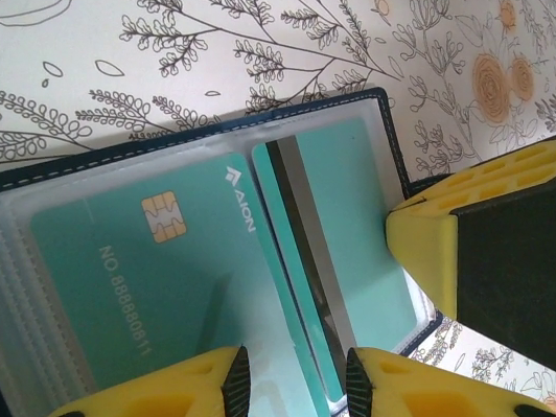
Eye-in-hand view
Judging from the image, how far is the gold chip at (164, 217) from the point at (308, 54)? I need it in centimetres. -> 8.4 cm.
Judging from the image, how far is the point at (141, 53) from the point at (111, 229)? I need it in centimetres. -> 5.1 cm.
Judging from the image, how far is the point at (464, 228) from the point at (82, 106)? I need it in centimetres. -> 10.7 cm.
